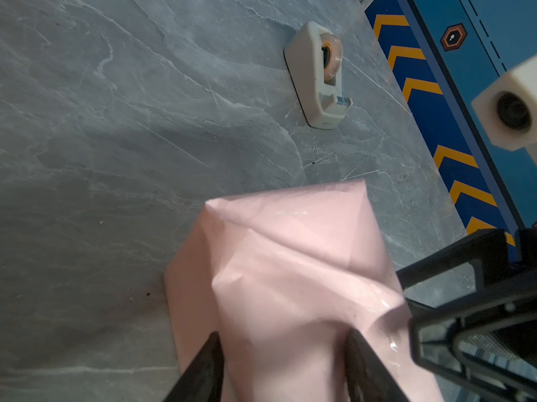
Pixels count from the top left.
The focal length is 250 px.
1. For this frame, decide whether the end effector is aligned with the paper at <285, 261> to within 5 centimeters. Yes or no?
yes
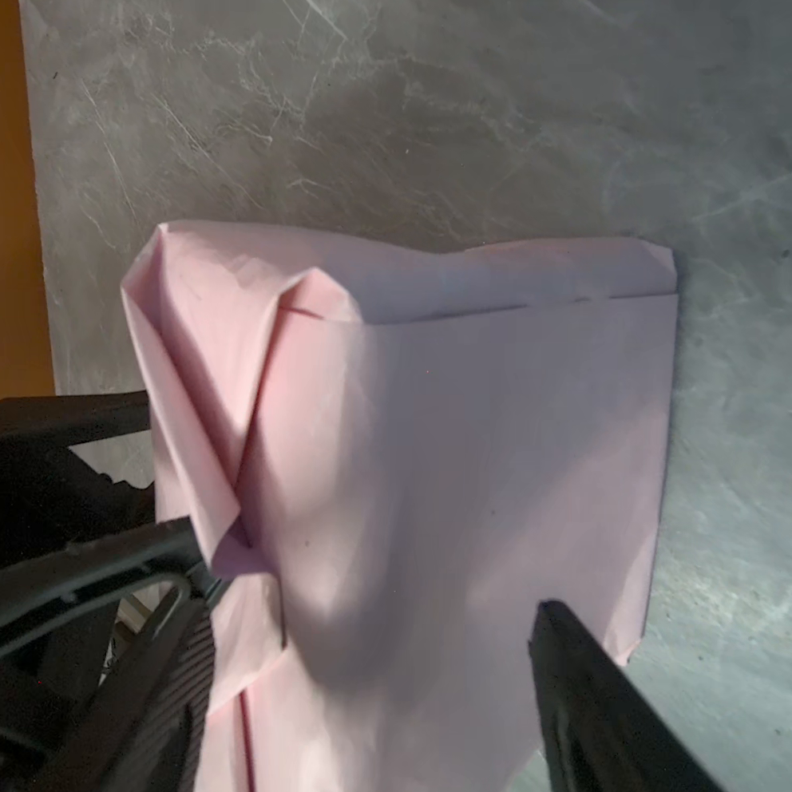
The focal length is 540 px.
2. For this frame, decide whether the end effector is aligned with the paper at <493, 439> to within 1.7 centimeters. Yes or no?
no
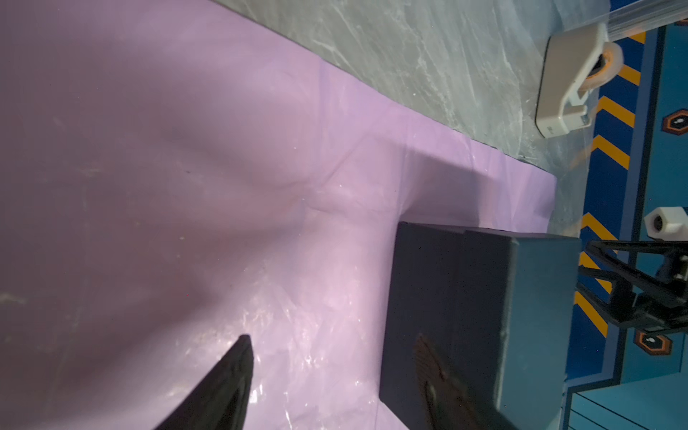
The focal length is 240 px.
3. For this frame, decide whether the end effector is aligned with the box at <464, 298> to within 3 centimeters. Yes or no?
no
